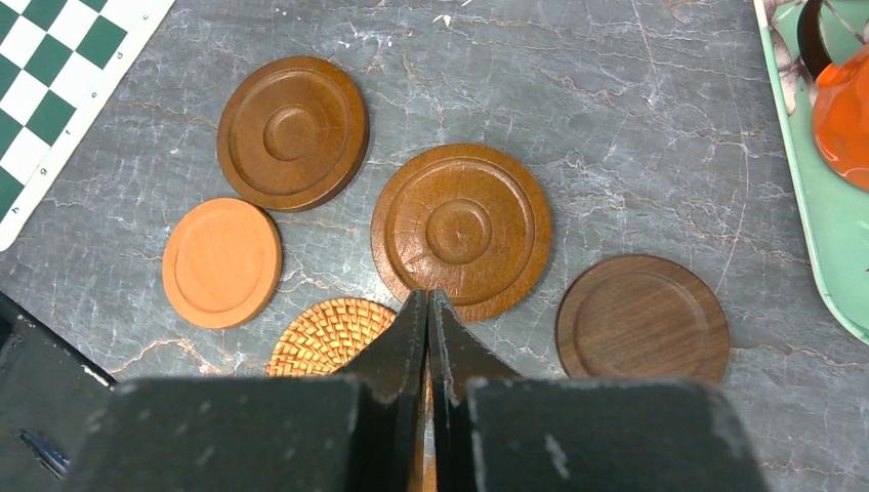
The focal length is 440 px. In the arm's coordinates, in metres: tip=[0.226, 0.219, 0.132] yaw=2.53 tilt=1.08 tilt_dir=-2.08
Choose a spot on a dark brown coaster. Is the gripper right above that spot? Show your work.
Dark brown coaster: at (640, 328)
Where the gripper would land: (470, 312)
Error right in the image ~ 0.094 m
Error up in the image ~ -0.011 m
Image right, in the arm's axes = (cos(yaw), sin(yaw)) = (cos(2.53), sin(2.53)) = (-0.819, 0.574)
Image up, in the arm's axes = (-sin(yaw), cos(yaw)) = (-0.574, -0.819)
Move = error right * image right + error up * image up = 0.094 * (-0.819, 0.574) + (-0.011) * (-0.574, -0.819) = (-0.071, 0.063) m
New position = tip + move = (0.226, 0.219) + (-0.071, 0.063) = (0.155, 0.282) m
Distance to move = sqrt((-0.071)**2 + 0.063**2) = 0.095 m
Lined up (within 0.02 m)? 0.095 >= 0.02, so no
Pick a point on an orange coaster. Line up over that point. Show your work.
Orange coaster: at (221, 256)
Where the gripper would land: (470, 312)
Error right in the image ~ -0.169 m
Error up in the image ~ 0.040 m
Image right, in the arm's axes = (cos(yaw), sin(yaw)) = (cos(2.53), sin(2.53)) = (-0.819, 0.574)
Image up, in the arm's axes = (-sin(yaw), cos(yaw)) = (-0.574, -0.819)
Move = error right * image right + error up * image up = -0.169 * (-0.819, 0.574) + 0.040 * (-0.574, -0.819) = (0.115, -0.130) m
New position = tip + move = (0.226, 0.219) + (0.115, -0.130) = (0.341, 0.089) m
Distance to move = sqrt(0.115**2 + (-0.130)**2) = 0.174 m
Lined up already (within 0.02 m)? 0.174 >= 0.02, so no
